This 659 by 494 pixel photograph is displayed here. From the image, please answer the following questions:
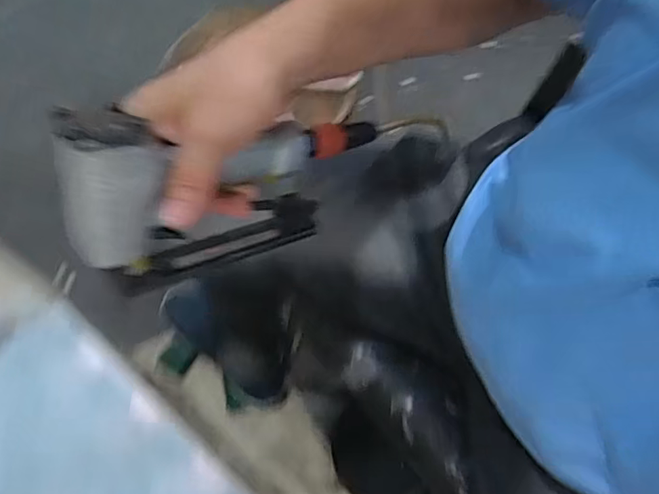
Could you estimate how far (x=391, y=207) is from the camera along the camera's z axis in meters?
0.515

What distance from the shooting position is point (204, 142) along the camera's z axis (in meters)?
0.318

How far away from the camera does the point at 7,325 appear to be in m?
0.565

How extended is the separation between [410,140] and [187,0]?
1.142 metres

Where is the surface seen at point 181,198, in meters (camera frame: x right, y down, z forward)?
(-0.091, -0.030, 0.325)

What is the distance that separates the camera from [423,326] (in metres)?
0.547

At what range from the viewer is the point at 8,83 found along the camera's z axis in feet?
4.693

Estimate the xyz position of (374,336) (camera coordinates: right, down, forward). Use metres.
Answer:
(0.048, 0.095, 0.565)

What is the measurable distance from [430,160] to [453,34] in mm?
159

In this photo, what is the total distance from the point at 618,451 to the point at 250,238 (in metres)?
0.290

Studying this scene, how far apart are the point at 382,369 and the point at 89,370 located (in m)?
0.315

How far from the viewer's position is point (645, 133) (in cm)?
23.9

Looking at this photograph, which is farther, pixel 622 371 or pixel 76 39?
pixel 76 39

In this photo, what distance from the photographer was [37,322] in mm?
567

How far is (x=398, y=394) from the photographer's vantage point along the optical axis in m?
0.569

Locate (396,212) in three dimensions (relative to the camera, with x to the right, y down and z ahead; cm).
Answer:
(6.5, -3.4, 51.6)

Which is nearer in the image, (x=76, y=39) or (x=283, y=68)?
(x=283, y=68)

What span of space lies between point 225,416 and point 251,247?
0.591 metres

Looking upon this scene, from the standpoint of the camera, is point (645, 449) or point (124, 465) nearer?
point (645, 449)

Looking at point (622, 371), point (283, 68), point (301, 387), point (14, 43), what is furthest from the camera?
point (14, 43)

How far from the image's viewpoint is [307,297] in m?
0.566

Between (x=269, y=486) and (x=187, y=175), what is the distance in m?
0.720

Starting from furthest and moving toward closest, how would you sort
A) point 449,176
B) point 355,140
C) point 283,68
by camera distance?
point 449,176
point 355,140
point 283,68
